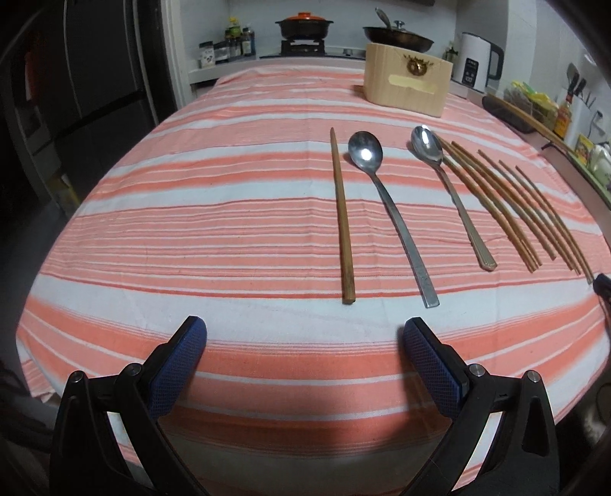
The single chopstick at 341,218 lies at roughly 0.161 metres from the camera.
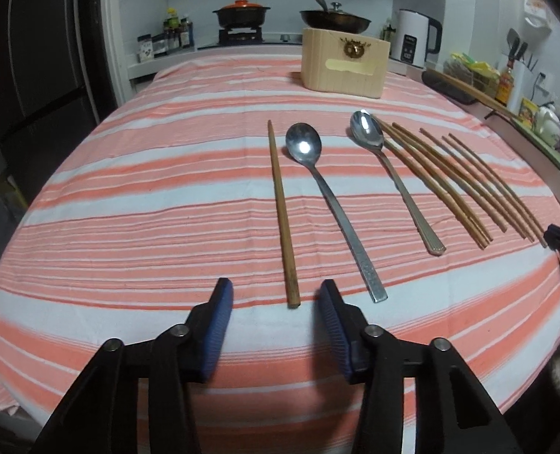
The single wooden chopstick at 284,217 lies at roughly 0.162 metres from the camera.
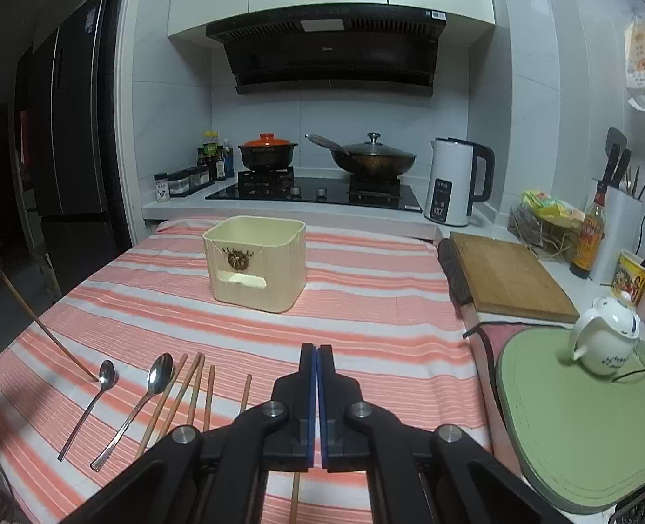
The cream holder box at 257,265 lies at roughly 0.448 metres from the camera.
